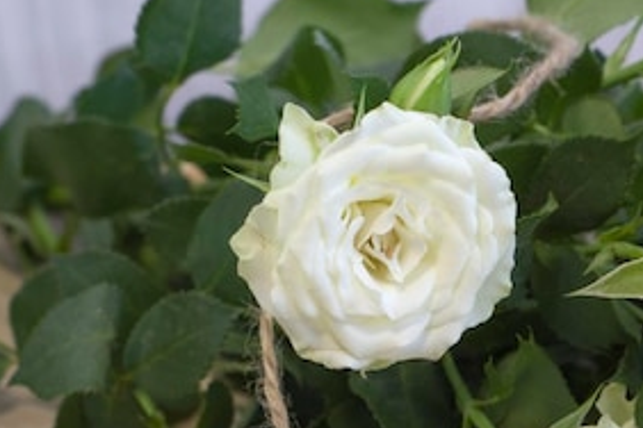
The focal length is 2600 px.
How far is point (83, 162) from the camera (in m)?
0.708
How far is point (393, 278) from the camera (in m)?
0.547
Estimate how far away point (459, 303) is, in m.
0.551
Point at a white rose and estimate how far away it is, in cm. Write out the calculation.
Position in the image: (379, 237)
Edges: (249, 287), (509, 185)
Apparent size = √((509 - 249)² + (287 - 185)²) = 279 px
Actual size ≈ 5.9 cm
Depth = focal length · actual size / apparent size = 2600 · 5.9 / 279 = 55.0 cm
